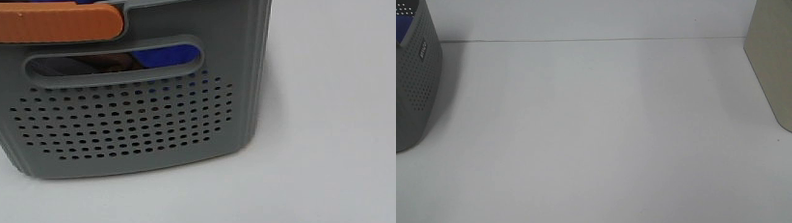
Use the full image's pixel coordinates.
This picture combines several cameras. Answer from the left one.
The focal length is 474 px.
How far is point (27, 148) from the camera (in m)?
0.40
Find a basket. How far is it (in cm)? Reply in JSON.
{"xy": [132, 120], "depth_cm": 38.6}
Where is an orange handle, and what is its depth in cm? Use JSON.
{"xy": [31, 21], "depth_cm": 29.3}
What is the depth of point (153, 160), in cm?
43.3
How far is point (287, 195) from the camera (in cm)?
43.6
